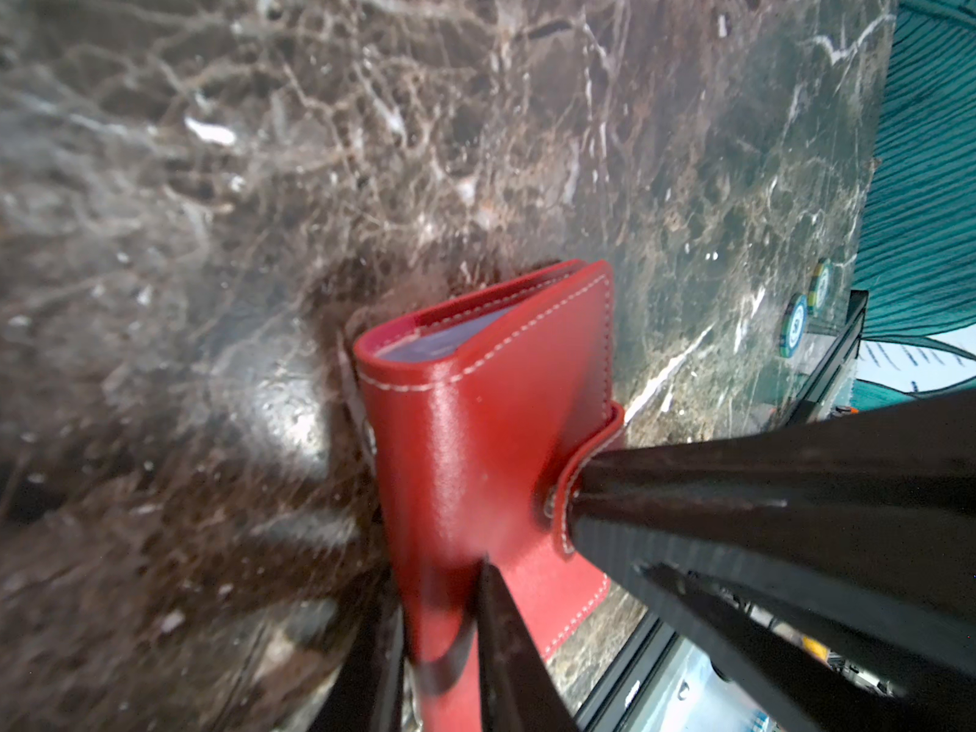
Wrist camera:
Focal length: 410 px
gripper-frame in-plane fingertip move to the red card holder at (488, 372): Right: 1.0 cm, up: 5.2 cm.
